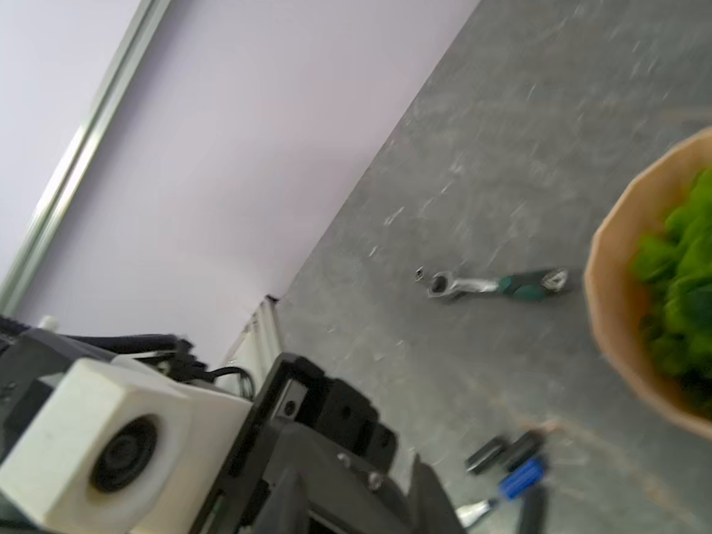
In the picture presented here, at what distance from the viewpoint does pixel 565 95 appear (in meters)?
0.429

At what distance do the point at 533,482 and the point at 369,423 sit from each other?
19.2 cm

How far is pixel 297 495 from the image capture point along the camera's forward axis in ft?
0.267

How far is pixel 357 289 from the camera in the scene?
0.593 m

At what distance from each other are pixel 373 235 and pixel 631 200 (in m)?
0.420

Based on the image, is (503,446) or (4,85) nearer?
(503,446)

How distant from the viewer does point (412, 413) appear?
424mm

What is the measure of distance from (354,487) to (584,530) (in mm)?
227

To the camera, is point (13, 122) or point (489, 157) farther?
point (13, 122)

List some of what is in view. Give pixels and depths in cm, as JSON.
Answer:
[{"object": "blue cap", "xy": [522, 476], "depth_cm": 30.7}, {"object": "green-handled ratchet wrench", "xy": [495, 283], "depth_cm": 40.0}]

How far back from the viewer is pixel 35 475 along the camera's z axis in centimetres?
9.1

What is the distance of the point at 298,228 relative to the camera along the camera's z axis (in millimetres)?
766

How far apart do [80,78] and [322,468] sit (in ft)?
2.134

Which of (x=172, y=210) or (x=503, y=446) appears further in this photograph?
(x=172, y=210)

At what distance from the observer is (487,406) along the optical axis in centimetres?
36.4

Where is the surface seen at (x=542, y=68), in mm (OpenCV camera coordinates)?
(220, -219, 471)

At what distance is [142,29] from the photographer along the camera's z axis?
551mm

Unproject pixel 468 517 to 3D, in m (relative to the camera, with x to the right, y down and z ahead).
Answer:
(0.092, 0.190, 0.336)
